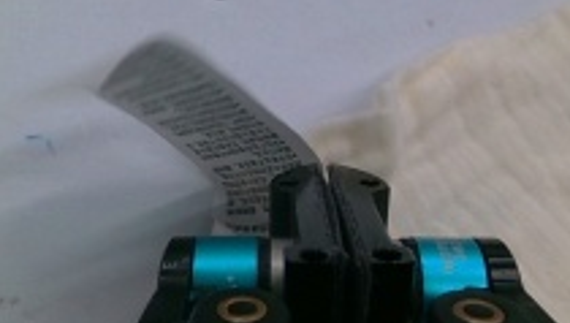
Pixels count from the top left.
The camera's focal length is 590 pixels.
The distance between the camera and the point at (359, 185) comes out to 0.099m.
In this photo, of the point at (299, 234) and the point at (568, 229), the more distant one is the point at (568, 229).
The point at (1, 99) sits 0.127m from the camera.
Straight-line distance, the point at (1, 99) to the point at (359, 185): 0.081m.
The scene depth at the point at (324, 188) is 0.099m.
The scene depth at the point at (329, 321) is 0.079m.
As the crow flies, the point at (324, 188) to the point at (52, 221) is 0.055m.
